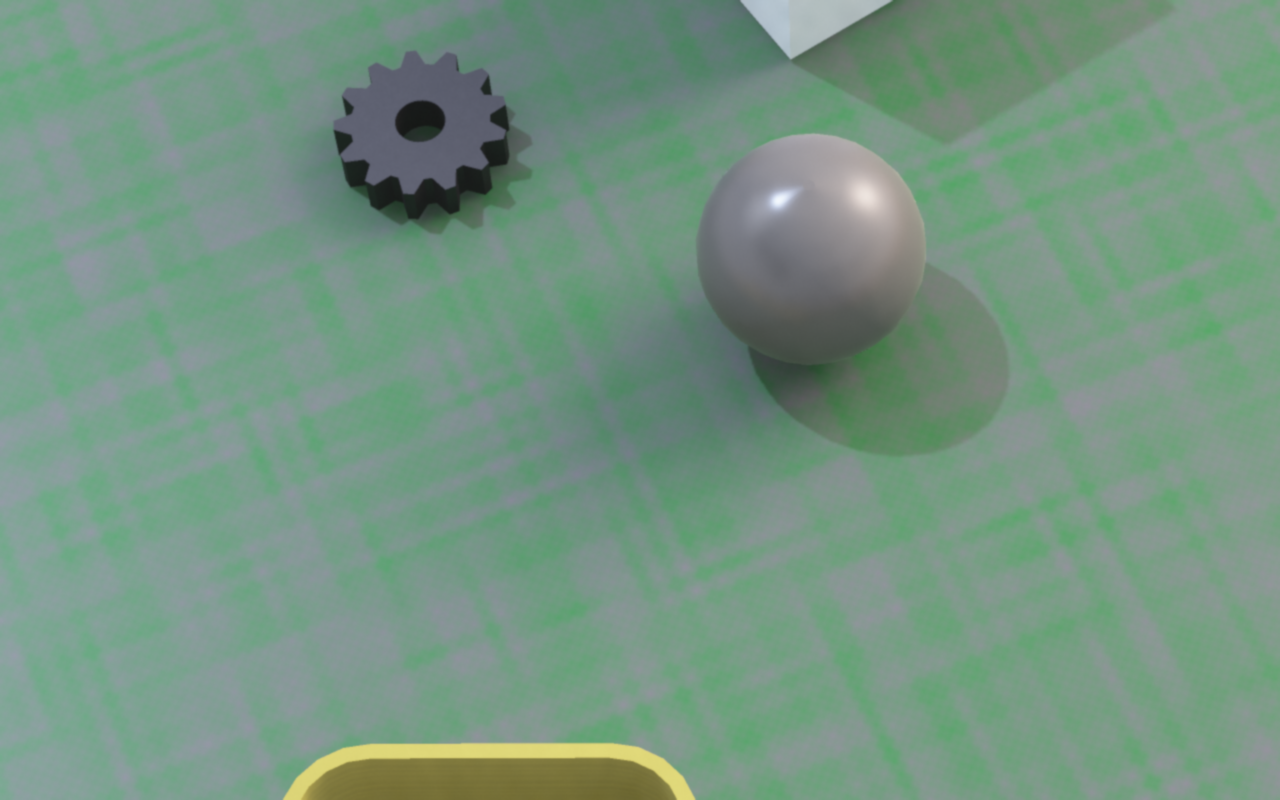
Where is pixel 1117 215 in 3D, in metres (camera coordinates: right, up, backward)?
(0.092, 0.036, -0.747)

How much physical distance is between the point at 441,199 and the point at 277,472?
65 millimetres

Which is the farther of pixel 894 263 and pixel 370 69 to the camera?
pixel 370 69

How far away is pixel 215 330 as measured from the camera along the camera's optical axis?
745 mm

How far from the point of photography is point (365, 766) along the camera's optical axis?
669 mm

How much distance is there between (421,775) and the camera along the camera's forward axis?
672mm

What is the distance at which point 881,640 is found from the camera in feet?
2.31

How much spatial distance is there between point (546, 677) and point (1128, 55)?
0.17 metres

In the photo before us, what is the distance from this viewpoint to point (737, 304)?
0.71 m

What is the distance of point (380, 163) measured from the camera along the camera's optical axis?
0.75 meters

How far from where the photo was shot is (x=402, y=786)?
676 millimetres

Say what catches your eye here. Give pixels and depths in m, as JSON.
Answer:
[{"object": "gear", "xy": [434, 159], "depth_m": 0.751}]

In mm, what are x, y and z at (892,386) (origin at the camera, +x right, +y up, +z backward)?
(48, 3, -730)

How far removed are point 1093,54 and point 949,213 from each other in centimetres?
4.7

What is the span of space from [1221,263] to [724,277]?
0.10 m

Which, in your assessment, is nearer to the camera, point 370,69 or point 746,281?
point 746,281

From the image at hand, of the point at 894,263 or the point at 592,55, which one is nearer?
the point at 894,263

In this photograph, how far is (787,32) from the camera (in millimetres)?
762
